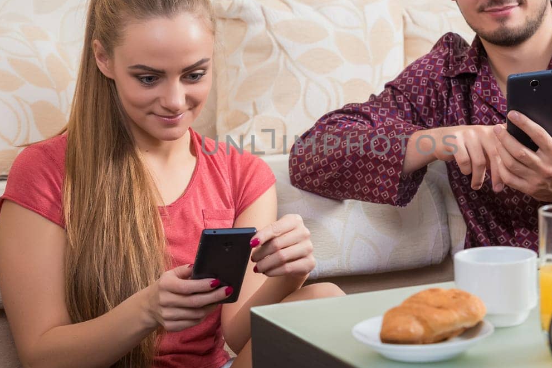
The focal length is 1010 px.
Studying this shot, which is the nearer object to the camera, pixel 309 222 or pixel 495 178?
pixel 495 178

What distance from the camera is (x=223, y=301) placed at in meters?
1.16

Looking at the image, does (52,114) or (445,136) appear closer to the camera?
(445,136)

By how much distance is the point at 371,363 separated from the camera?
2.73 feet

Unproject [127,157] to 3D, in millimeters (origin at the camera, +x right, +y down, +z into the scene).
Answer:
(-203, -36, 1393)

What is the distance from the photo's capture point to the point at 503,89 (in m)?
1.62

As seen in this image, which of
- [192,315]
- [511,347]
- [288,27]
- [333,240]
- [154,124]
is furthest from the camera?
[288,27]

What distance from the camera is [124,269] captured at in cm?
134

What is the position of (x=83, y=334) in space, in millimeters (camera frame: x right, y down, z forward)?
(-233, 182, 1249)

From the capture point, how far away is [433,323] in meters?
0.81

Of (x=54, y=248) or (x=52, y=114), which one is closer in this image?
(x=54, y=248)

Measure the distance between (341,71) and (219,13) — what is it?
27 cm

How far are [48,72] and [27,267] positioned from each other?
67 cm

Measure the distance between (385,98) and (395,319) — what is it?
907mm

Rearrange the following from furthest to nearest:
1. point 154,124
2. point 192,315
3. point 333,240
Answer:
point 333,240 → point 154,124 → point 192,315

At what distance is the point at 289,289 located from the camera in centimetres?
134

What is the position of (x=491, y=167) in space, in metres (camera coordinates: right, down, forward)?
(0.30, -0.02, 1.40)

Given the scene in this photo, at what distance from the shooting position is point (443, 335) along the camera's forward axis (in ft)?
2.69

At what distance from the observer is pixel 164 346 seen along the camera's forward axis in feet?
4.46

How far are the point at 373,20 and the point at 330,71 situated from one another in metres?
0.16

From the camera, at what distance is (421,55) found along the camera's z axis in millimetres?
2194

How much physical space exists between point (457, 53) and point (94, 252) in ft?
2.32

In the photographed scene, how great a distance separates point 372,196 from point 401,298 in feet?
1.96
